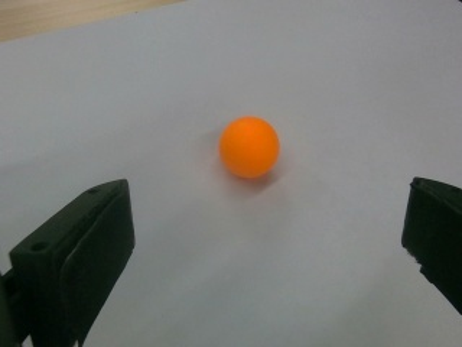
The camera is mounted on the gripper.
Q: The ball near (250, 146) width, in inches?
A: roughly 1.5in
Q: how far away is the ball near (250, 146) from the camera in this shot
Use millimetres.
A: roughly 193mm
